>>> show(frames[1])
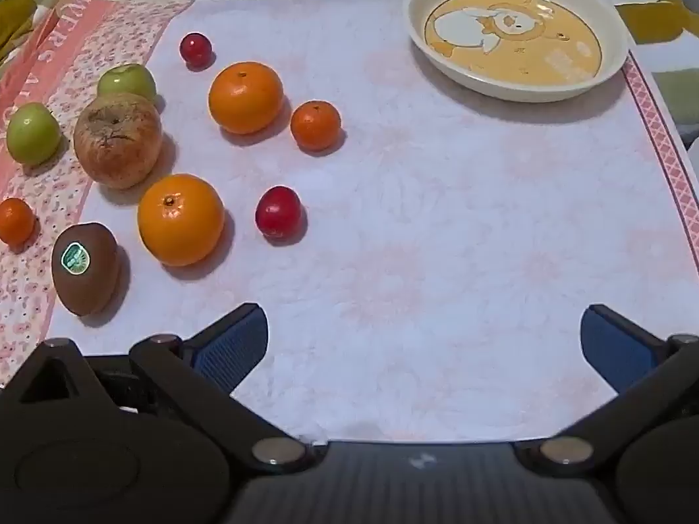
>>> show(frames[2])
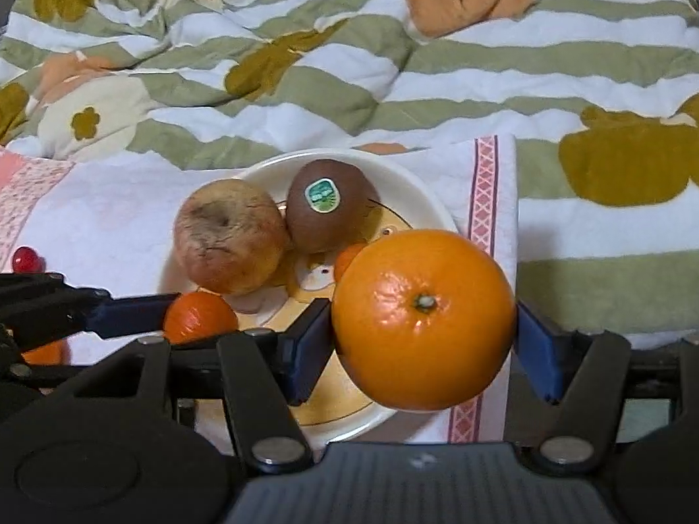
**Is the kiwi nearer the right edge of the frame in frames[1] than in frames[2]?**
no

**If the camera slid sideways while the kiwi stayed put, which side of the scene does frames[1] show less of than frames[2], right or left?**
left

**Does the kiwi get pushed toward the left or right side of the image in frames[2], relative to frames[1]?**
right

